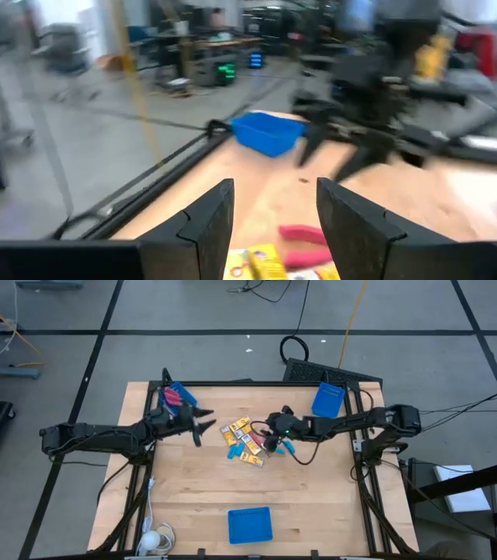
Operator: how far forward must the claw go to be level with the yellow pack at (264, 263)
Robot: Roughly 126 millimetres ahead of the tips.
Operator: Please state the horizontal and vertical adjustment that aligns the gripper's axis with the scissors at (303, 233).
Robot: The move is 61 millimetres to the right and 177 millimetres down.
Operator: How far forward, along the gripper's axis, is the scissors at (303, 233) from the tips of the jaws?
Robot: The scissors at (303, 233): 182 millimetres.
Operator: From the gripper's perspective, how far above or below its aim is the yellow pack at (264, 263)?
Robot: Looks like 172 millimetres down.
